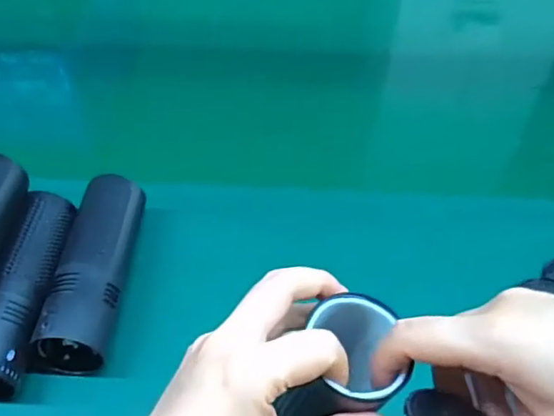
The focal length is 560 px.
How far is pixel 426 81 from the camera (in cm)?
230.2

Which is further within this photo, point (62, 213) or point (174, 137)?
point (174, 137)

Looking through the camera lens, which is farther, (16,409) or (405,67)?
(405,67)

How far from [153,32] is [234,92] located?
38.2 centimetres

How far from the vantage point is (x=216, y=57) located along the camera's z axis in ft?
7.185

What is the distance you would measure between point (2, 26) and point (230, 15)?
82.0 cm

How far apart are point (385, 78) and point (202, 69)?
29.44 inches

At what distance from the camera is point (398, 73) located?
7.547ft

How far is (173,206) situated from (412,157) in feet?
3.376

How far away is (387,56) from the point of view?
7.446 ft

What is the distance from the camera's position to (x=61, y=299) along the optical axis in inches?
15.86

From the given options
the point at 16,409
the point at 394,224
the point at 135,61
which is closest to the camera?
the point at 16,409

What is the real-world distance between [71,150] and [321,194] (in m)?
1.021

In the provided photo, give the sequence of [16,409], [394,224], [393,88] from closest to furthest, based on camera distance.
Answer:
[16,409]
[394,224]
[393,88]

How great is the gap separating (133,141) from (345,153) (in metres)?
0.884

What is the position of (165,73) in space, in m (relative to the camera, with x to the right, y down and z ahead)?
(-0.430, -0.518, 2.146)

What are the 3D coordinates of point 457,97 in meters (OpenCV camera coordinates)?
(0.729, -0.445, 2.304)

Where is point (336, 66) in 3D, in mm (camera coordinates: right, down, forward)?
(245, -582, 2332)

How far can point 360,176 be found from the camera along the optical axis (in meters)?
2.426

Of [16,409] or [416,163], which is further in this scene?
[416,163]

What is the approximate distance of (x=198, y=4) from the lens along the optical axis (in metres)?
2.147

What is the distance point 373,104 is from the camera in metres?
2.370

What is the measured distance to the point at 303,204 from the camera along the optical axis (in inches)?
87.97
